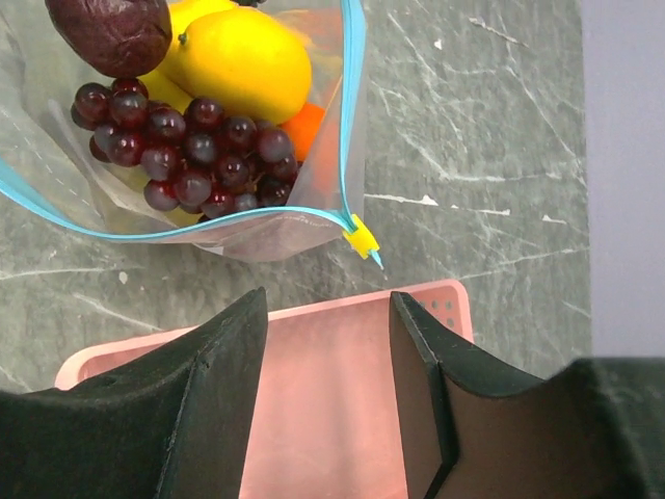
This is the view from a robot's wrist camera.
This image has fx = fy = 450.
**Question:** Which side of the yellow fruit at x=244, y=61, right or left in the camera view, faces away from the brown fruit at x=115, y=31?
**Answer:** right

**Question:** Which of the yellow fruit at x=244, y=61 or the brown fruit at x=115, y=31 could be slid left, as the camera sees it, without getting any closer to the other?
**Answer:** the brown fruit

